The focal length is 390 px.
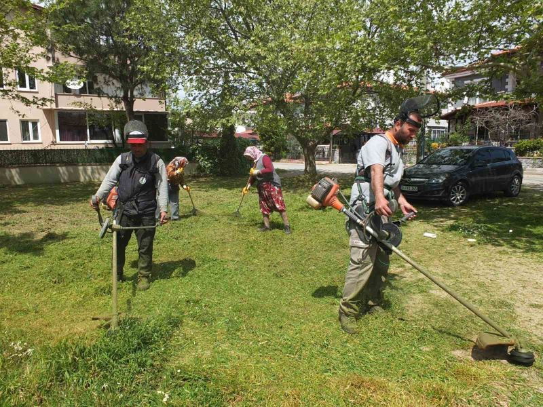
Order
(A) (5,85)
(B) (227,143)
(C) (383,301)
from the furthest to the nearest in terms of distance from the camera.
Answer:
(B) (227,143) → (A) (5,85) → (C) (383,301)

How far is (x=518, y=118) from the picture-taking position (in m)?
22.3

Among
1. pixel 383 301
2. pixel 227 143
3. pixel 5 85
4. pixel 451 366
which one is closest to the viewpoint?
pixel 451 366

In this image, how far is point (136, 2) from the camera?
13.7 metres

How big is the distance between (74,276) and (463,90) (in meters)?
9.94

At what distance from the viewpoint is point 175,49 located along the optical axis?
45.4 feet

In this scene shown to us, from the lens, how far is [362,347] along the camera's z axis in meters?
3.35

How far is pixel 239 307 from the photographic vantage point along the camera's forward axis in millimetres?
4117

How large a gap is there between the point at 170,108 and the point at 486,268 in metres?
12.2

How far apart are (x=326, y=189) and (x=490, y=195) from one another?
10424 mm

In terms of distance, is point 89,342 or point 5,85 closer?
point 89,342

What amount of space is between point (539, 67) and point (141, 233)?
8309mm

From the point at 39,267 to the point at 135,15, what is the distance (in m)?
11.5

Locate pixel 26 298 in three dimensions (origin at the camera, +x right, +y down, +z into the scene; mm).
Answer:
(-2802, 1084, 4480)

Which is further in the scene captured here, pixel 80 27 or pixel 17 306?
pixel 80 27

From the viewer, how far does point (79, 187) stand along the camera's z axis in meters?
15.8

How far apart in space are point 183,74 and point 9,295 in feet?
38.3

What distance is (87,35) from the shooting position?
16.0m

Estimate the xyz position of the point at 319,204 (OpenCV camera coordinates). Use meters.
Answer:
(0.45, 0.01, 3.65)

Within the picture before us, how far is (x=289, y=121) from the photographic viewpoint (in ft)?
44.4

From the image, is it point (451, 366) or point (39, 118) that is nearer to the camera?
point (451, 366)

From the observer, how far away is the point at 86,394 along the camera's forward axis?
260cm

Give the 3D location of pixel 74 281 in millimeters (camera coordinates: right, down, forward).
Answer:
(-2539, 1010, 5039)
